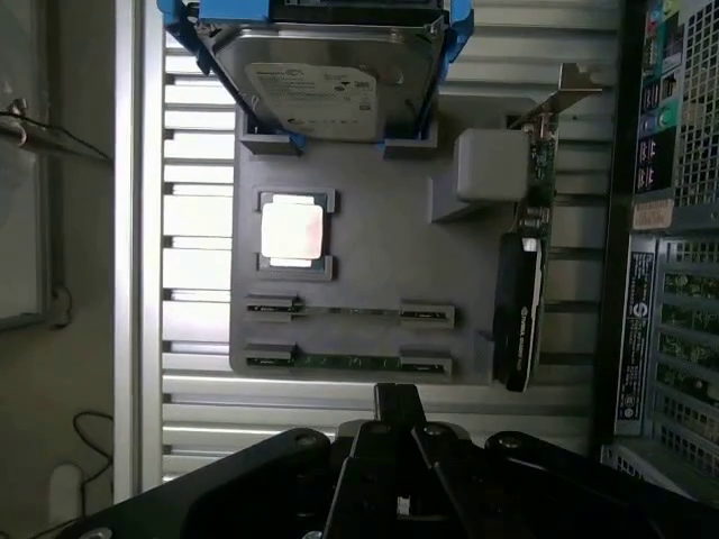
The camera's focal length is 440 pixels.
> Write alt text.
A robot gripper faces a grey fixture holding computer components beside a PC case.
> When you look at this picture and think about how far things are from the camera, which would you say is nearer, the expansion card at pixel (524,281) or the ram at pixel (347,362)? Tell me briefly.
Looks like the expansion card.
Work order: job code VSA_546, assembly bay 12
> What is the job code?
VSA_546
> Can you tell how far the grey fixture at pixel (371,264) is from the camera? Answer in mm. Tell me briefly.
320 millimeters.
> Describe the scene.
A grey fixture on a ribbed metal surface holds several computer parts, including a hard drive in a blue frame, a processor, two memory sticks and a graphics card. A black gripper reaches in from the bottom edge. The back of a computer case with its ports is visible on the right.
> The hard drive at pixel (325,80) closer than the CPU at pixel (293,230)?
yes
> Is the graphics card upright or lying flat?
Upright, on its edge
